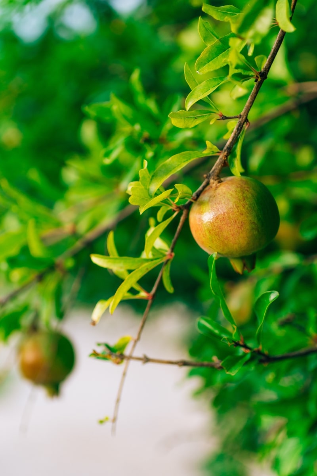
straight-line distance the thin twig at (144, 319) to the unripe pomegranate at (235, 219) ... 11.0 cm
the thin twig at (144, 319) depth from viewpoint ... 47.2 cm
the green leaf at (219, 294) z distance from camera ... 47.7 cm
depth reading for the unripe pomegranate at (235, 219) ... 42.5 cm
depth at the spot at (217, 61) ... 42.0 cm
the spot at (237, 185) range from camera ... 43.0 cm
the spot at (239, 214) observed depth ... 42.5 cm
